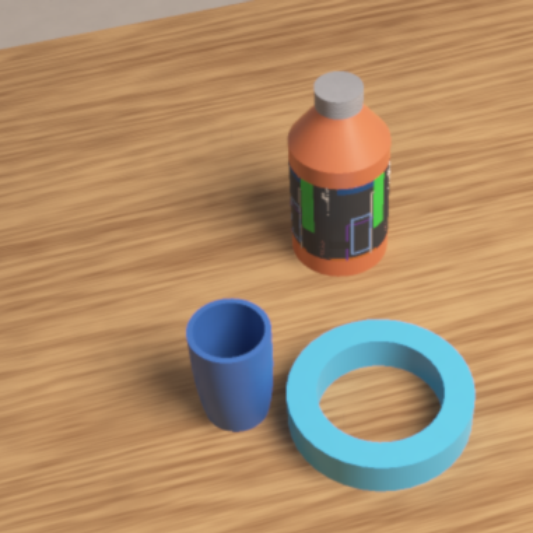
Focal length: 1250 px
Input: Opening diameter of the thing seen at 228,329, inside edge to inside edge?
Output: 0.04 meters.
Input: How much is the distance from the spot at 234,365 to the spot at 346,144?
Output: 0.16 meters.
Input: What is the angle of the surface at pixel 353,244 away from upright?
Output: 0°.
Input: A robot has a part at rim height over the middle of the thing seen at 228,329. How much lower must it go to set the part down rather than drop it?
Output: 0.06 meters.
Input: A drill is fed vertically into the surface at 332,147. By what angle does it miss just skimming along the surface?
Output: 37°.
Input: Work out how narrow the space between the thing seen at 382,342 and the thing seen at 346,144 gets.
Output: 0.06 meters.
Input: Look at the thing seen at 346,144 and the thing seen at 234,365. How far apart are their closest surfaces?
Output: 0.10 meters.
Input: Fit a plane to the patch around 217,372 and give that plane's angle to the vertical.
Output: 1°.
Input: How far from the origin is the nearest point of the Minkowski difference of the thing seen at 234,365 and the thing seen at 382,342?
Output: 0.01 meters.
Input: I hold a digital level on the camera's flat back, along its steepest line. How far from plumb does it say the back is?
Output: 46°.
